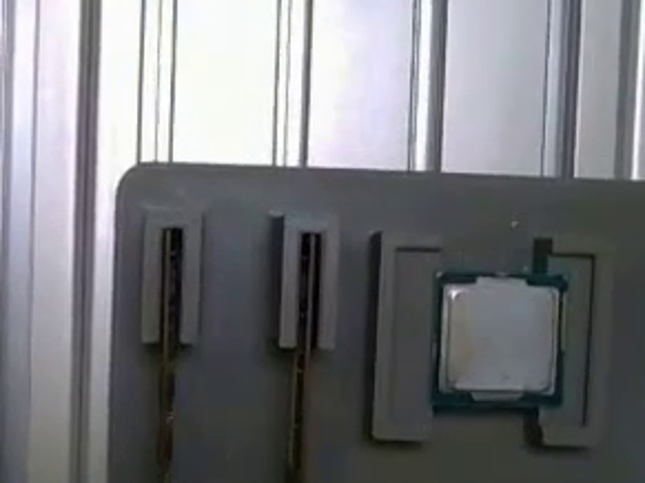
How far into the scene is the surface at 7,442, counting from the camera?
approximately 24.2 centimetres
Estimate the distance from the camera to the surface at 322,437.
approximately 24.9 centimetres
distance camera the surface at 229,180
approximately 24.6 centimetres
